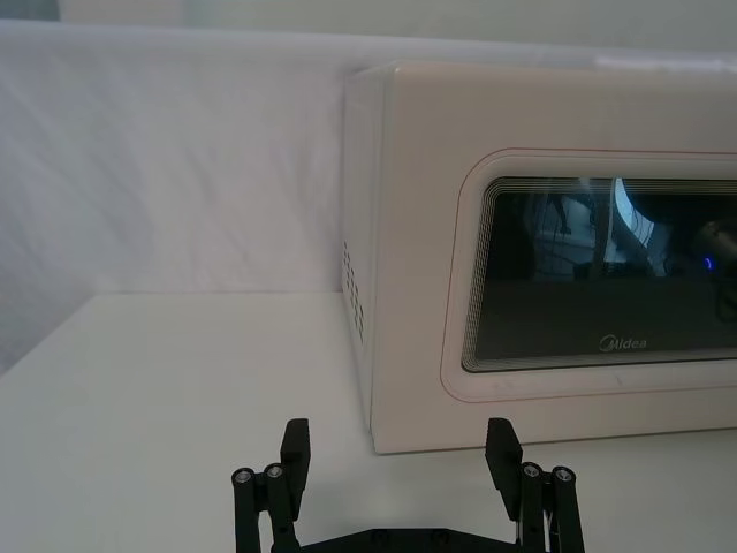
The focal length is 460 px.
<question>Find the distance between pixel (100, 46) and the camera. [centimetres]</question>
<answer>44</answer>
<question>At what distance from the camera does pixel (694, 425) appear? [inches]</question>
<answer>13</answer>
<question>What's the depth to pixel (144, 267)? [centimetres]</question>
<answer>53</answer>
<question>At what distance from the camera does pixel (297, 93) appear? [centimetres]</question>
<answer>48</answer>
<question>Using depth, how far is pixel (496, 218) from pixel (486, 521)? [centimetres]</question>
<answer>18</answer>
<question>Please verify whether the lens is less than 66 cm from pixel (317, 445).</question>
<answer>yes</answer>
